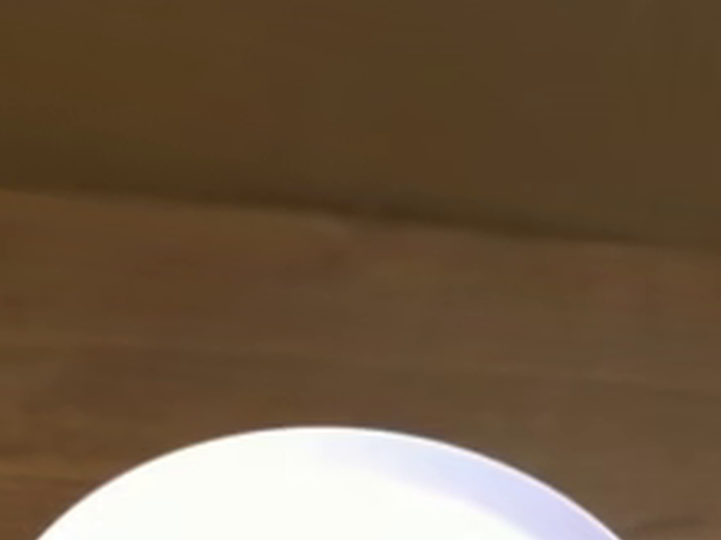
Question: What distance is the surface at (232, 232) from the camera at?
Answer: 0.609 m

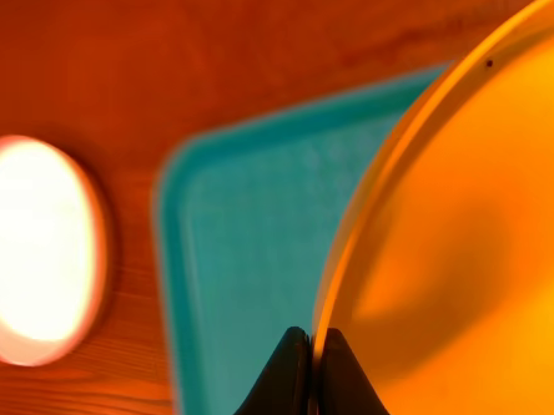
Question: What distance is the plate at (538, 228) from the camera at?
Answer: 0.094 m

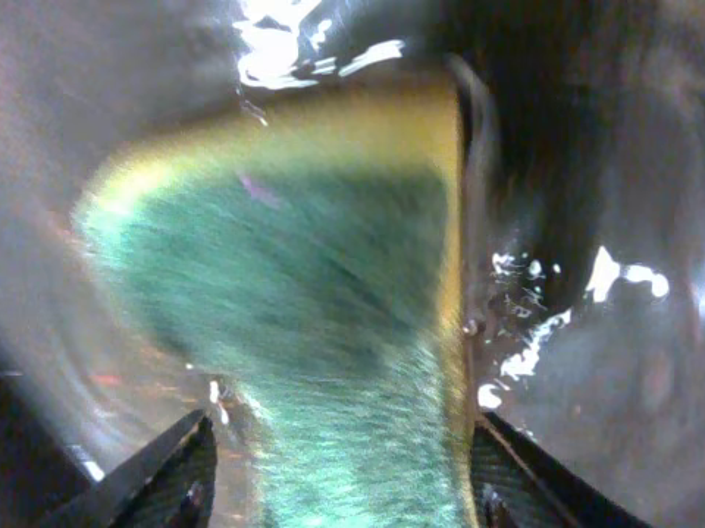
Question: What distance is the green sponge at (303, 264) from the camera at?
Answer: 0.074 m

